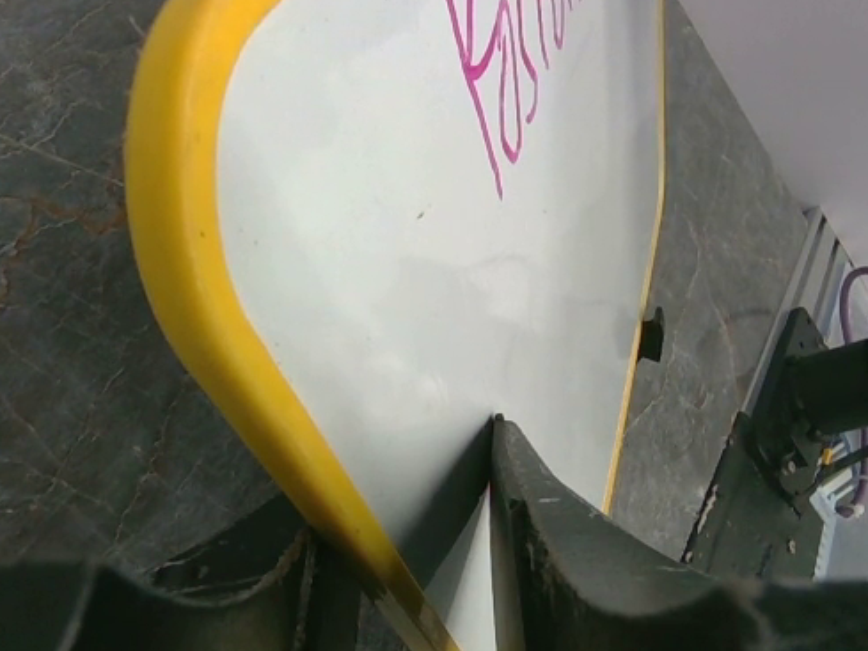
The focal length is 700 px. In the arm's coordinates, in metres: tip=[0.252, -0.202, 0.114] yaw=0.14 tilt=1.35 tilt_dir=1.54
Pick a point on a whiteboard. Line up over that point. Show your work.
Whiteboard: pixel (437, 128)
Going straight down, the gripper lands at: (424, 442)
Error right in the picture ≈ -0.034 m
Error up in the picture ≈ 0.031 m
Picture right, in the arm's axes = (cos(yaw), sin(yaw)) = (cos(0.14), sin(0.14)) = (0.990, 0.140)
Picture up, in the arm's axes = (-sin(yaw), cos(yaw)) = (-0.140, 0.990)
Move = error right × picture right + error up × picture up = -0.034 × (0.990, 0.140) + 0.031 × (-0.140, 0.990) = (-0.038, 0.026) m
Target = tip + move = (0.252, -0.202) + (-0.038, 0.026) = (0.214, -0.176) m
Length of the move = √((-0.038)² + 0.026²) = 0.046 m
Lined up to begin with (within 0.02 m)? 0.046 ≥ 0.02, so no
